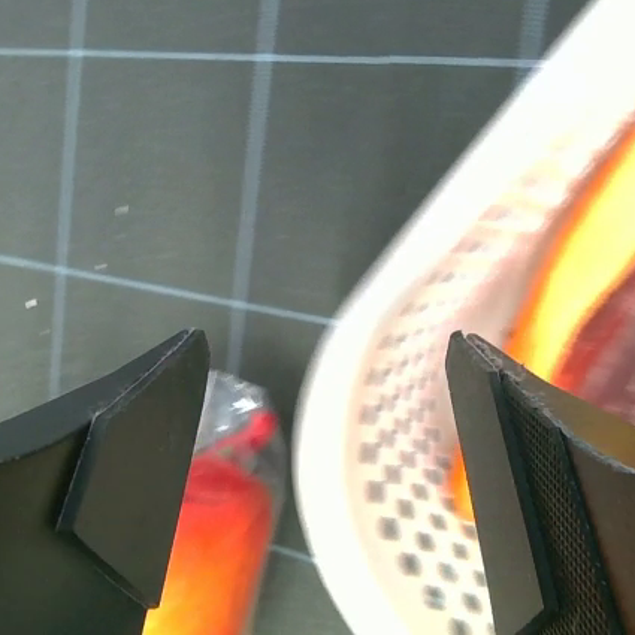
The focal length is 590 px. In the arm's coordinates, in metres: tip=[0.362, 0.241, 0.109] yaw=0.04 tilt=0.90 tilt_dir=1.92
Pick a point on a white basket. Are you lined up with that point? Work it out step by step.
White basket: pixel (399, 561)
Spot straight below the gripper: (335, 342)
Offset right in the image ≈ 0.013 m
Offset up in the image ≈ -0.066 m
Image right, in the arm's axes = (cos(yaw), sin(yaw)) = (cos(0.04), sin(0.04)) = (0.999, 0.040)
Image up, in the arm's axes = (-sin(yaw), cos(yaw)) = (-0.040, 0.999)
Move = offset right × image right + offset up × image up = 0.013 × (0.999, 0.040) + (-0.066) × (-0.040, 0.999) = (0.016, -0.065) m
Goal = tip + move = (0.362, 0.241) + (0.016, -0.065) = (0.378, 0.176) m
Distance to move = √(0.016² + (-0.065)²) = 0.067 m
Lined up (within 0.02 m)? 0.067 ≥ 0.02, so no
